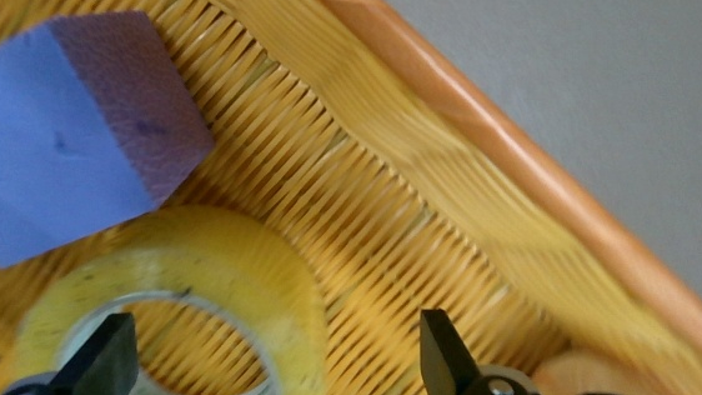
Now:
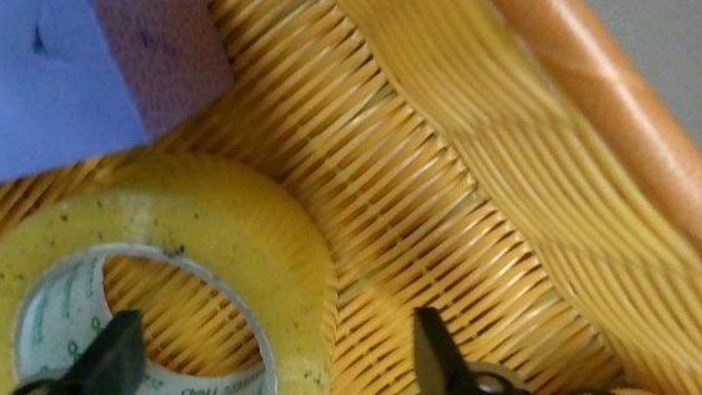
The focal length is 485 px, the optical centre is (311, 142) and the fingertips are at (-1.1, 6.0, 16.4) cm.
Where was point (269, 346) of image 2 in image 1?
[269, 362]
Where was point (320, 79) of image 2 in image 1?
[285, 132]
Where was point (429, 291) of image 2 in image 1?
[401, 296]
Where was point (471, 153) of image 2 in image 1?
[415, 178]
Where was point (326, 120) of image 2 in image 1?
[295, 165]
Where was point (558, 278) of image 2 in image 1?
[503, 270]
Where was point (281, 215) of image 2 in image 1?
[268, 250]
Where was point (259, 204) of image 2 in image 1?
[248, 243]
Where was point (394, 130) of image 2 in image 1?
[352, 166]
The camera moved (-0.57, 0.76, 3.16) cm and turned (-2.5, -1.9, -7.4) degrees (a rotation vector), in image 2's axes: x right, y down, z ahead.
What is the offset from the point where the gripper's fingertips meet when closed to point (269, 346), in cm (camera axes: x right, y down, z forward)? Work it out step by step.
Same point in image 1: (269, 362)
Lens distortion: small
Without the rotation = (269, 362) rotated by (2.5, 1.9, 7.4) degrees = (260, 330)
Disparity in y = 330 - 346 = -16 px
Pixels from centre = 330 - 142 = 188 px
Depth = (focal length * move down - pixels from centre * move ahead) / disparity = (485 * 0.76 - 188 * 3.16) / (-16) = (368.6 - 594.08) / (-16) = -225.48 / (-16) = 14.1 cm
Right of the camera = (x - centre x) * depth / focal length = (269 - 311) * 14.1 / 485 = -1.2 cm
Down from the camera = (y - centre y) * depth / focal length = (346 - 142) * 14.1 / 485 = 5.9 cm
Offset = (right, down, depth) - fingertips = (-1.2, 5.9, 14.1) - (-1.1, 6.0, 16.4) = (-0.1, -0.1, -2.3) cm
Between the fingers? yes
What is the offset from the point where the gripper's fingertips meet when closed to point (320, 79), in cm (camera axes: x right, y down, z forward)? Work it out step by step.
Same point in image 1: (285, 132)
Lens distortion: small
Without the rotation = (285, 132) rotated by (2.5, 1.9, 7.4) degrees = (304, 109)
Disparity in y = 109 - 79 = 30 px
Pixels from centre = 109 - 142 = -33 px
Depth = (focal length * move down - pixels from centre * move ahead) / disparity = (485 * 0.76 - (-33) * 3.16) / 30 = (368.6 - (-104.28)) / 30 = 472.88 / 30 = 15.8 cm
Right of the camera = (x - centre x) * depth / focal length = (320 - 311) * 15.8 / 485 = 0.3 cm
Down from the camera = (y - centre y) * depth / focal length = (79 - 142) * 15.8 / 485 = -2.1 cm
Offset = (right, down, depth) - fingertips = (0.3, -2.1, 15.8) - (-1.1, 6.0, 16.4) = (1.4, -8.1, -0.6) cm
Between the fingers? no
